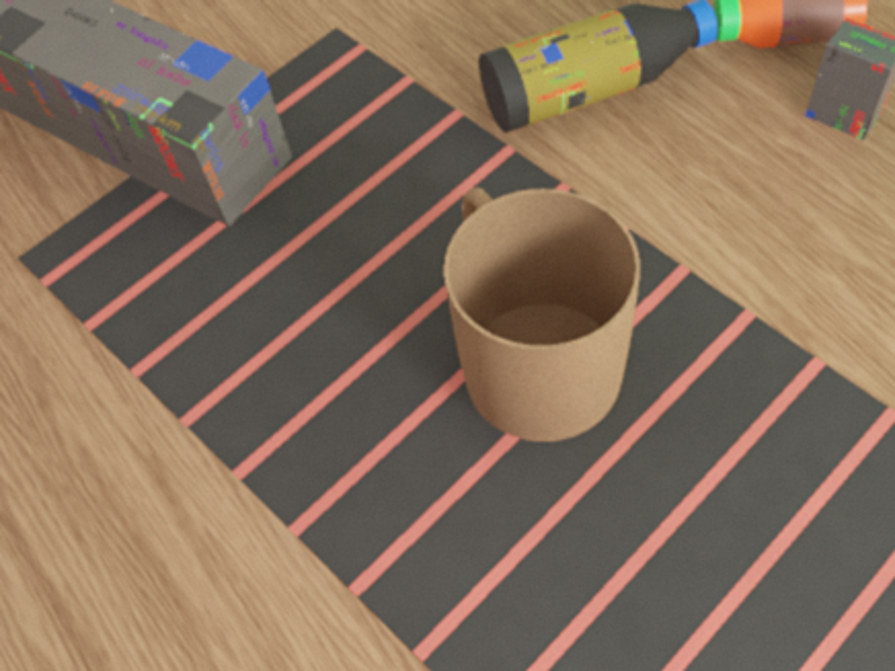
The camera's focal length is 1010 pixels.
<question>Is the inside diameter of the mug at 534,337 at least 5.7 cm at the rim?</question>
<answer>Yes</answer>
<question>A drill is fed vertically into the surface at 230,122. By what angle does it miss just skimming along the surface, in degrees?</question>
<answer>1</answer>
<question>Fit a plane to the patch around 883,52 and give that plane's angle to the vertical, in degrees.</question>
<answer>89</answer>
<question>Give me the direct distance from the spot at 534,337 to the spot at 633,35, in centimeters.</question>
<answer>22.2</answer>
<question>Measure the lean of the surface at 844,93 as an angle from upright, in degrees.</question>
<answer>0</answer>
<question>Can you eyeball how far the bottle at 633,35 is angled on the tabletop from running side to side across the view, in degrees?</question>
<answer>21</answer>
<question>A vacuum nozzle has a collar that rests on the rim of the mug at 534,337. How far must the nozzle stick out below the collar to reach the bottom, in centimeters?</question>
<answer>10.5</answer>
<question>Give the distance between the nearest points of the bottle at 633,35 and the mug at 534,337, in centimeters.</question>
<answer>10.3</answer>
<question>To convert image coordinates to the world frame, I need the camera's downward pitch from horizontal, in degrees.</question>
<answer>58</answer>
